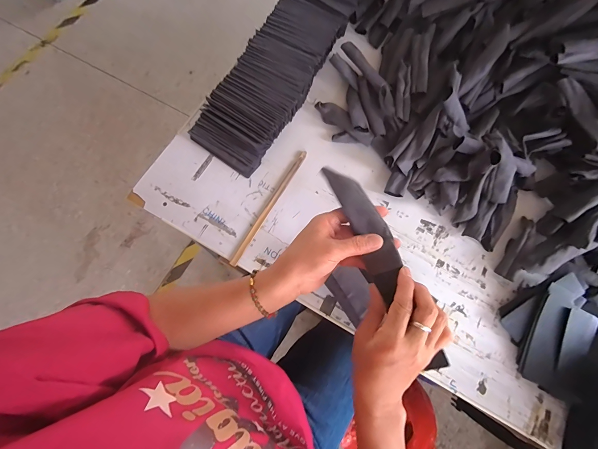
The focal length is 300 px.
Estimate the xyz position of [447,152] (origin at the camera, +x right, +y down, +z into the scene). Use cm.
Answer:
(30.1, -14.5, 60.6)

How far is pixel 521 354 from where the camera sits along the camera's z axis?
52.8 centimetres

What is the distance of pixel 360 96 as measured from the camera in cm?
63.2

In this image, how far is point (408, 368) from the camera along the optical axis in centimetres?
30.6

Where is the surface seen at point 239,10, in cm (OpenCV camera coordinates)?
(-40.1, -144.5, 198.6)

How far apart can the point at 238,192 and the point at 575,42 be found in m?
0.665

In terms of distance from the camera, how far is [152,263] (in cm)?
127.9

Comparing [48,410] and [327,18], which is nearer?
[48,410]

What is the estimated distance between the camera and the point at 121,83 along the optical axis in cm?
163.3

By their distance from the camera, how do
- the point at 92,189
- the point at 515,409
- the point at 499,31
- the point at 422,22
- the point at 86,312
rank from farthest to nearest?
the point at 92,189 → the point at 422,22 → the point at 499,31 → the point at 515,409 → the point at 86,312

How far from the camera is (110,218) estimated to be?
4.425 feet

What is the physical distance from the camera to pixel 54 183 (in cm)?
144.0

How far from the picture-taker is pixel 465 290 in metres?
0.567

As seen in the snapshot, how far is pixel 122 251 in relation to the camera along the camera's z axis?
1.307 m

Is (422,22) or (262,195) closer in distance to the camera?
(262,195)

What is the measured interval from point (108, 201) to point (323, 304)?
1259 mm

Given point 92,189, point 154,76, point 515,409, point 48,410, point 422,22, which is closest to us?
point 48,410

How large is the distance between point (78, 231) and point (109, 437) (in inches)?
55.91

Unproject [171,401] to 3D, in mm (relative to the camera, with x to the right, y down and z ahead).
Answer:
(-110, 152, 260)

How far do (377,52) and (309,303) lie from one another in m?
0.603

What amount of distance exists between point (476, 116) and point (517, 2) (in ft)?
0.698

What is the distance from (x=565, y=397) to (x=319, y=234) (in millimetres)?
525

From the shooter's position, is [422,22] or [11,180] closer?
[422,22]
